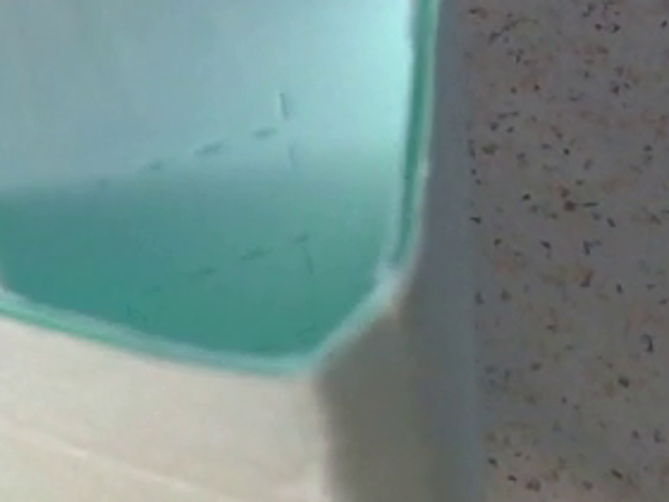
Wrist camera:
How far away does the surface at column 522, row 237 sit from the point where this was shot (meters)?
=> 0.245 meters
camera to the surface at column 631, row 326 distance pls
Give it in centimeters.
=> 22.4 centimeters
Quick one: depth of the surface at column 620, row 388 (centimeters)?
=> 21.8 centimeters
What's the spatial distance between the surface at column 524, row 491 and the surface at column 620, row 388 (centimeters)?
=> 3.3 centimeters
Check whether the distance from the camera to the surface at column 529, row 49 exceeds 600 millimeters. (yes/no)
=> No
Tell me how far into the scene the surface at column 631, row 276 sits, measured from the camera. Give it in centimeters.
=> 22.9 centimeters
